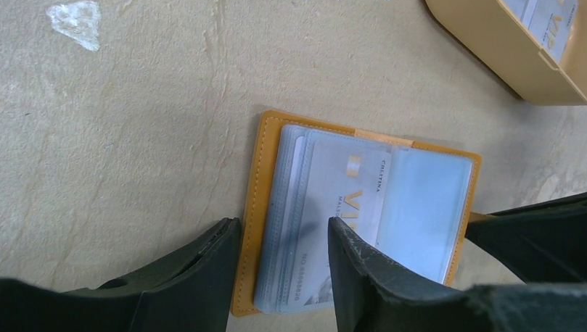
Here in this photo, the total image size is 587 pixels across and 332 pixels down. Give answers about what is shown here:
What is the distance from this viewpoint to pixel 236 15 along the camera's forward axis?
140 millimetres

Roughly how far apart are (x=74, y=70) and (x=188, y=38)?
44 mm

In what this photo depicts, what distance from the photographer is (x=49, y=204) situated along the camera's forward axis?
0.12 meters

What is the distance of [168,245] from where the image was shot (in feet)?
0.46

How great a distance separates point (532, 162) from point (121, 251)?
320 mm

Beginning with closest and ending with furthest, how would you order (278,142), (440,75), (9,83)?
(9,83) → (278,142) → (440,75)

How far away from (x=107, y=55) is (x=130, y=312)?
0.11 m

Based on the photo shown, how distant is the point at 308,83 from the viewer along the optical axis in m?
0.16

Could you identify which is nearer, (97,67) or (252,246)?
(97,67)

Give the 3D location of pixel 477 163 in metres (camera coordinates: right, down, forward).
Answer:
(0.135, -0.002, 0.225)

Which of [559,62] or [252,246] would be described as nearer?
[252,246]

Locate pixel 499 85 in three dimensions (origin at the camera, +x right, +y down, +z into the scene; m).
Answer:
(0.157, -0.061, 0.234)

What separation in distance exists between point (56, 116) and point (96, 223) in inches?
1.72

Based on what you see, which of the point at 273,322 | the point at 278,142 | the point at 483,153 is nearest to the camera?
the point at 278,142

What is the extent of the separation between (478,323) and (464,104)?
0.22m

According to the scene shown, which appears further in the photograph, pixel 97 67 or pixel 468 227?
pixel 468 227

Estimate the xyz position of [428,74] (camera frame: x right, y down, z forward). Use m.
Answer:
(0.087, -0.059, 0.198)

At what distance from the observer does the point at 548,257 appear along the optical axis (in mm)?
178

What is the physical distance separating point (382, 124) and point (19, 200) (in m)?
0.17

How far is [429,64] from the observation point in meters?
0.20

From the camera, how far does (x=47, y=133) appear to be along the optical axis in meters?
0.12

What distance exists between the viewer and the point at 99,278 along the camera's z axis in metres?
0.13

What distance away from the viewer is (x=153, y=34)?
127mm
